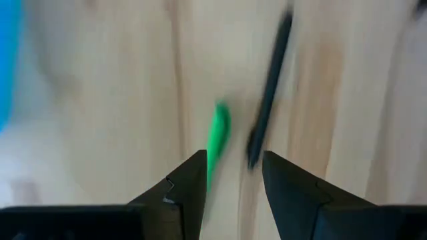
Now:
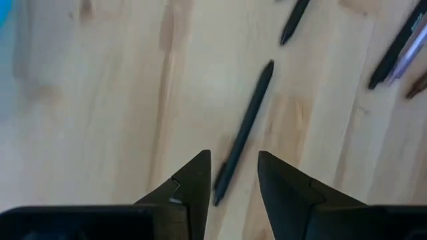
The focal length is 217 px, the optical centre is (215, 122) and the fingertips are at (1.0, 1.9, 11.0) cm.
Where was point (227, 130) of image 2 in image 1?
[251, 91]
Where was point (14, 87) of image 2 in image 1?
[39, 83]
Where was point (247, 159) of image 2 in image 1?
[277, 119]
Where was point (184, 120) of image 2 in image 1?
[203, 88]
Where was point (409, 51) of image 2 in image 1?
out of view
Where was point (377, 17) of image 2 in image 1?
out of view
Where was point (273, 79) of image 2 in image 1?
[293, 30]
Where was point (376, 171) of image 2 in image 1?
out of view
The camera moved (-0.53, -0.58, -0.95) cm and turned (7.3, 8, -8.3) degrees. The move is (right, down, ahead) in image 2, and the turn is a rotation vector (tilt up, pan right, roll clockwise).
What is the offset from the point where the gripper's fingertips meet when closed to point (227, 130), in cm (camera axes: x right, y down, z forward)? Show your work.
Match in image 1: (251, 91)
Lens distortion: small
Corrected for the turn = (251, 91) rotated by (-7.3, -8, 8.3) degrees = (222, 122)
Disparity in y = 122 - 130 = -8 px, too small to triangulate
Depth: about 20.1 cm
Right of the camera = (x - centre x) * depth / focal length = (227 - 215) * 20.1 / 217 = 1.1 cm
Down from the camera = (y - centre y) * depth / focal length = (130 - 122) * 20.1 / 217 = 0.7 cm
Offset = (right, down, depth) - fingertips = (1.1, 0.7, 20.1) - (1.0, 1.9, 11.0) = (0.1, -1.2, 9.1) cm
Between the fingers? no
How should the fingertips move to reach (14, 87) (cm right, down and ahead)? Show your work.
Match in image 1: (39, 83)
Lens distortion: small
Corrected for the turn = (39, 83) rotated by (-7.3, -8, 8.3) degrees = (-6, 78)
Disparity in x = -6 - 14 = -20 px
Pixels from centre = -6 - 215 = -221 px
Depth = (focal length * move right - pixels from centre * move ahead) / disparity = (217 * (-0.53) - (-221) * (-0.95)) / (-20) = (-115.01 - 209.95) / (-20) = -324.96 / (-20) = 16.2 cm
Right of the camera: about -15.2 cm
Down from the camera: about -2.6 cm
Offset = (right, down, depth) - fingertips = (-15.2, -2.6, 16.2) - (1.0, 1.9, 11.0) = (-16.2, -4.5, 5.2) cm
Between the fingers? no
